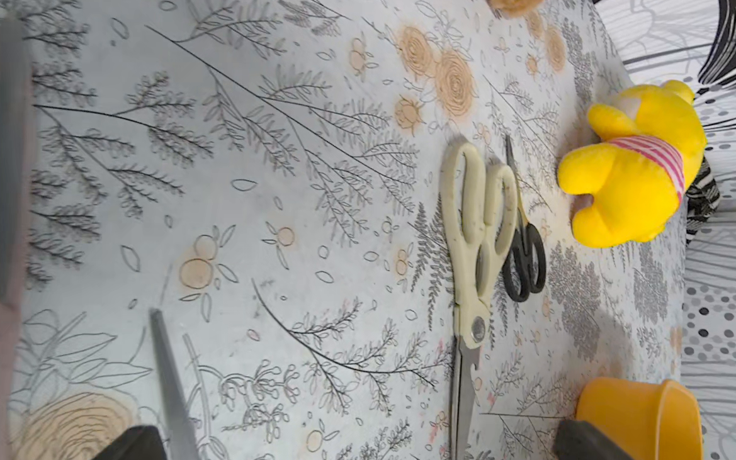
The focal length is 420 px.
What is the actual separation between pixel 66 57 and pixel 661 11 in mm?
573

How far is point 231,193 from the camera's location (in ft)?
0.568

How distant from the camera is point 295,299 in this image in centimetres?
19.5

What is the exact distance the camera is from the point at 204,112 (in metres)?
0.165

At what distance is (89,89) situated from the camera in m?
0.137

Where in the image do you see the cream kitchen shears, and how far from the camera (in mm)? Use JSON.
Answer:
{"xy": [476, 328], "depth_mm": 282}

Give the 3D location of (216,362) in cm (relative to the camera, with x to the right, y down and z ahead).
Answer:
(-6.0, 4.8, 17.0)

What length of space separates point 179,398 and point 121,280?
1.79 inches

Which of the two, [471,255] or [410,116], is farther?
[471,255]

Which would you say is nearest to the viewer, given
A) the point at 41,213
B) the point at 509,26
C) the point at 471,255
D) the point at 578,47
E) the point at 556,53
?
the point at 41,213

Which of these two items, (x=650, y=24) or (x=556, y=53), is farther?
(x=650, y=24)

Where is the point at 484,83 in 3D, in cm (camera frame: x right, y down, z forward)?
(8.4, -10.0, 30.7)

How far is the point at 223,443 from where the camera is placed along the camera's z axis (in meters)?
0.172

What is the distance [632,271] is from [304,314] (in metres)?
0.472

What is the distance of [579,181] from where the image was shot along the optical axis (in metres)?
0.375

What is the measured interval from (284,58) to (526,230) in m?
0.231

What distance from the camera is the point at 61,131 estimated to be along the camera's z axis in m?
0.132

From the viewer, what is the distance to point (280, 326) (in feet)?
0.622
